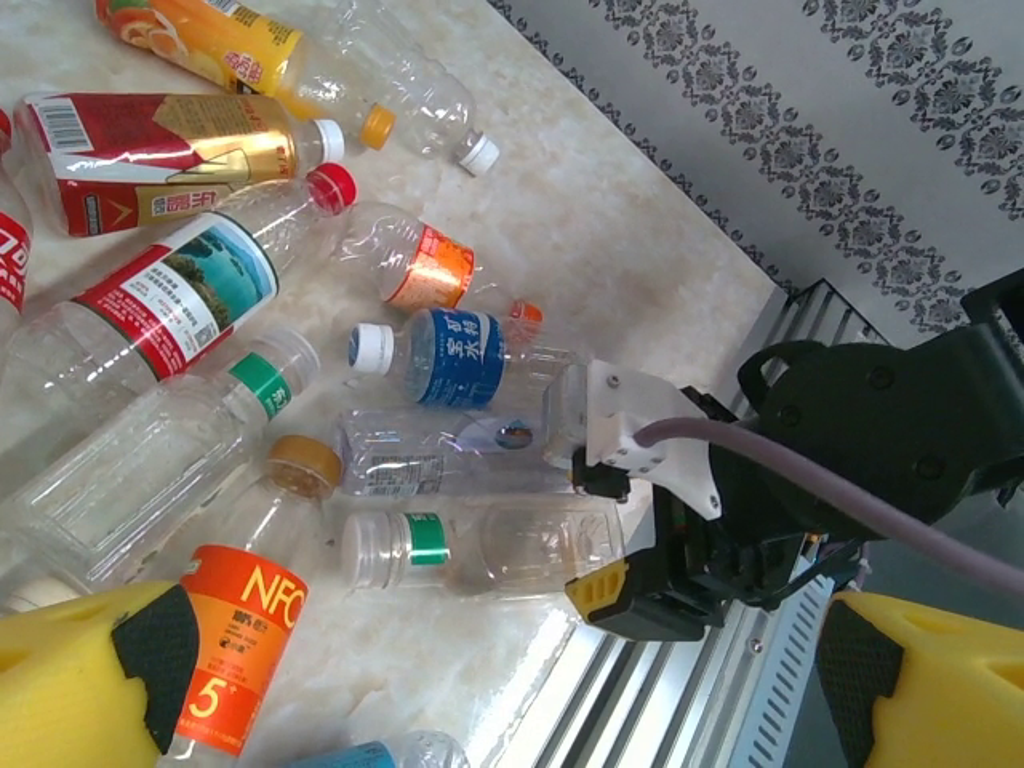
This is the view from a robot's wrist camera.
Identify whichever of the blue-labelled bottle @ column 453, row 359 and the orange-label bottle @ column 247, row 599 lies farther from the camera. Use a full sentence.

Given the blue-labelled bottle @ column 453, row 359 and the orange-label bottle @ column 247, row 599, the farther one from the lens is the blue-labelled bottle.

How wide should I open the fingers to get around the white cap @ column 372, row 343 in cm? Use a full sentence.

The width of the white cap @ column 372, row 343 is 2.7 cm.

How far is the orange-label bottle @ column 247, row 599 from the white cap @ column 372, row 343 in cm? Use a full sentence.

A straight line from the orange-label bottle @ column 247, row 599 to the white cap @ column 372, row 343 would be 15.9 cm long.

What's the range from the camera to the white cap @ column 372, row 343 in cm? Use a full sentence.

The white cap @ column 372, row 343 has a depth from the camera of 37.5 cm.

